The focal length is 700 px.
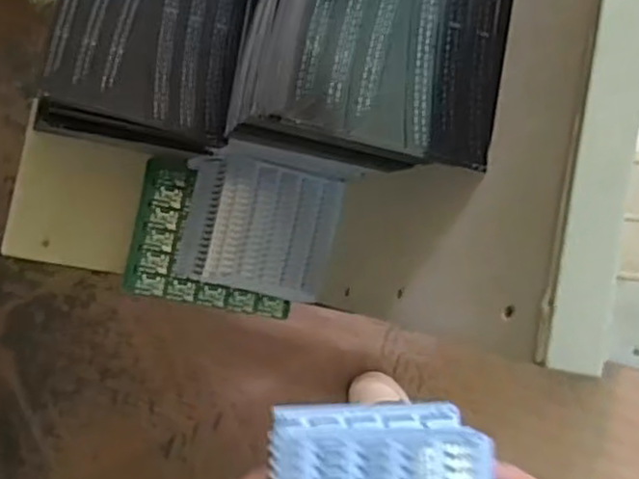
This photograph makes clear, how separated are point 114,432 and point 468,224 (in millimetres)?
840

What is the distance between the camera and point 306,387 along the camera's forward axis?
1.142 metres

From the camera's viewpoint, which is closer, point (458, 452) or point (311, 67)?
point (458, 452)

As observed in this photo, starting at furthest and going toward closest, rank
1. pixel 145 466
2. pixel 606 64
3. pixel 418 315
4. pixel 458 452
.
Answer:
pixel 145 466 → pixel 418 315 → pixel 606 64 → pixel 458 452

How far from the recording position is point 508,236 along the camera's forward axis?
43.5 centimetres

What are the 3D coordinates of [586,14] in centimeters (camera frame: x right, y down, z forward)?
(14.8, -12.5, 40.3)

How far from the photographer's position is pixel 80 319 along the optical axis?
1.120 m

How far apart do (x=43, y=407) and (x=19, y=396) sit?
0.042 m

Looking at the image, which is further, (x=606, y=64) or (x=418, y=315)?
(x=418, y=315)

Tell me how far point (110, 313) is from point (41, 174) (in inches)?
21.09

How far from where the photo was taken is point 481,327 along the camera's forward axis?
1.444 feet

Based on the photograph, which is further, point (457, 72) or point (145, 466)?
point (145, 466)

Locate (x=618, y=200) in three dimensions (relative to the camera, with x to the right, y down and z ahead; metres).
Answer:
(0.160, -0.021, 0.396)

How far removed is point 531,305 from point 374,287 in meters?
0.181

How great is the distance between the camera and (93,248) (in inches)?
25.80

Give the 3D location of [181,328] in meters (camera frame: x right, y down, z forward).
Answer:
(-0.227, 0.145, 1.144)

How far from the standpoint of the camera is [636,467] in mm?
1200

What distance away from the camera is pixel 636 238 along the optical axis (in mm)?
754

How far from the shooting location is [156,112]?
51.4 centimetres

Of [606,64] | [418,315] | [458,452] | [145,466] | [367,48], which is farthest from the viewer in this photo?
[145,466]

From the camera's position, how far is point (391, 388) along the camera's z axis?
3.708 feet

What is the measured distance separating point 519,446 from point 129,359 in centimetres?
65.9

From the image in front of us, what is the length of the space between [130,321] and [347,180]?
0.620 metres
